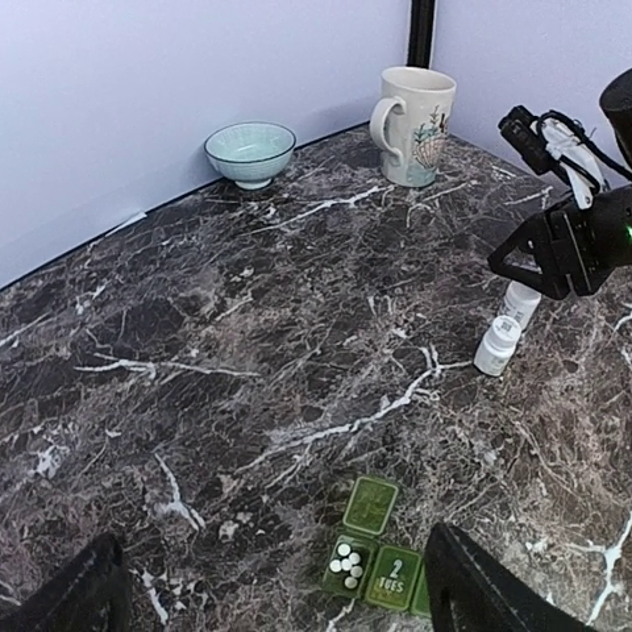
(1) To make the lid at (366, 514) bump the marble by a sideways shove, should the shove go rightward or leftward, as the camera sees it?
Solution: leftward
(2) Which of the marble or the lid survives longer if the picture is cropped upward from its bottom?
Solution: the marble
(3) If someone looks at a mirrored copy of this photo, which side, left or right, should they search for the marble?
Solution: right
